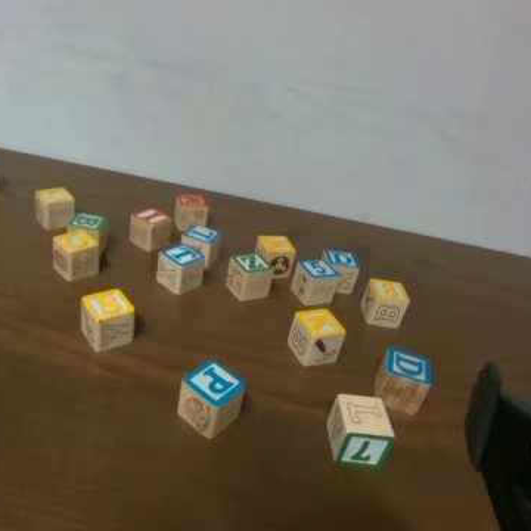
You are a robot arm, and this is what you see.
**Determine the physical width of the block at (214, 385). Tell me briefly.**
The physical width of the block at (214, 385) comes out to 42 millimetres.

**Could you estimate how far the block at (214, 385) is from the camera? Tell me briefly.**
In this image, the depth of the block at (214, 385) is roughly 297 millimetres.

